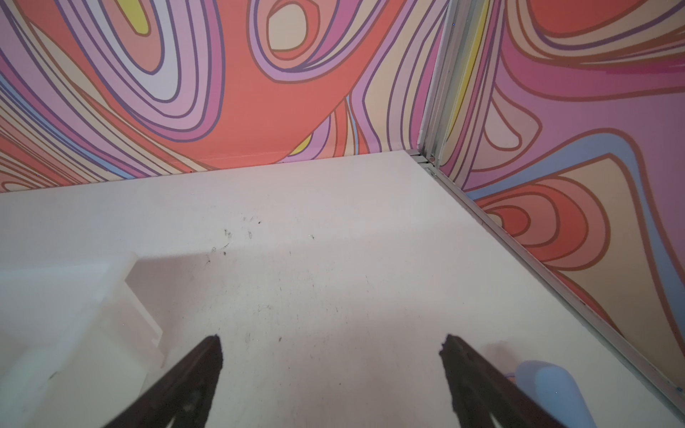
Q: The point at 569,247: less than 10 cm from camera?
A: No
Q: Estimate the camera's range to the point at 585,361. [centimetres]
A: 17.9 cm
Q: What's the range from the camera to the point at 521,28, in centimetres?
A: 29.7 cm
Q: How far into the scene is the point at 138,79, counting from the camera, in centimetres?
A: 34.9 cm
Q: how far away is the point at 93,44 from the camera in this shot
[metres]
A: 0.319 m
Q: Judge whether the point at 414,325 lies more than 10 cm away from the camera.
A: Yes
